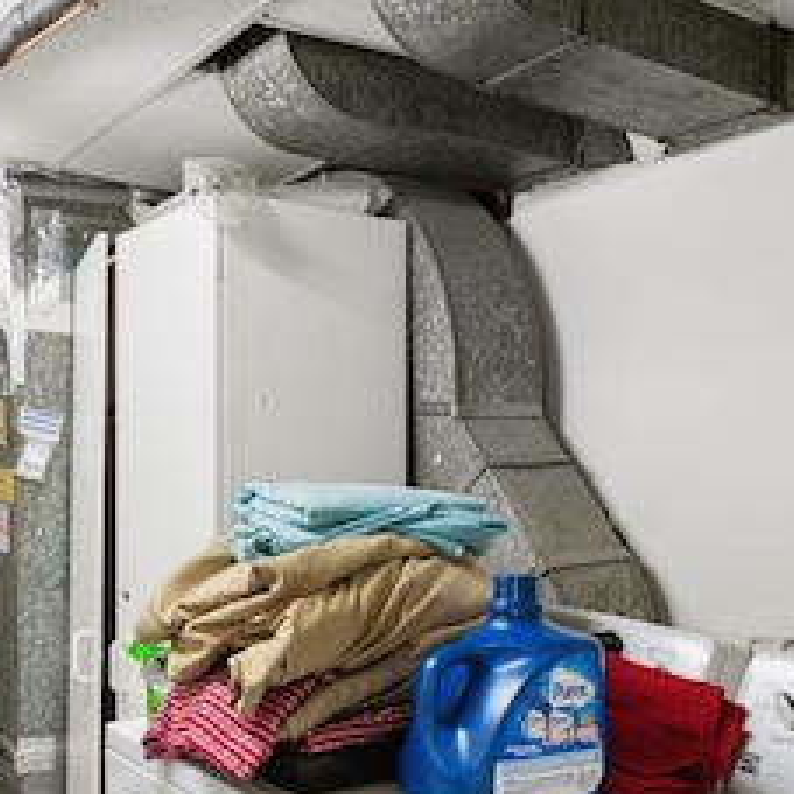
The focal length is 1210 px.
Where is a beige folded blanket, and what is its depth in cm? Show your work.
Position in the image: (316, 617)
Endpoints: (138, 634), (484, 603)
Span in pixels = √((484 − 138)² + (634 − 603)²) = 347 px
Real span ≈ 44.3 cm
Distance = focal length × real span ÷ span in pixels = 1210 × 44.3 ÷ 347 = 154.5 cm
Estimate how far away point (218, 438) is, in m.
2.173
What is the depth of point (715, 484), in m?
2.097
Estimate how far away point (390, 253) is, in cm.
233.9
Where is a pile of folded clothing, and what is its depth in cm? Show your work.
Position in the image: (313, 627)
Endpoints: (148, 753), (477, 498)
Span in pixels = √((477 − 148)² + (753 − 498)²) = 416 px
Real span ≈ 53.1 cm
Distance = focal length × real span ÷ span in pixels = 1210 × 53.1 ÷ 416 = 154.4 cm
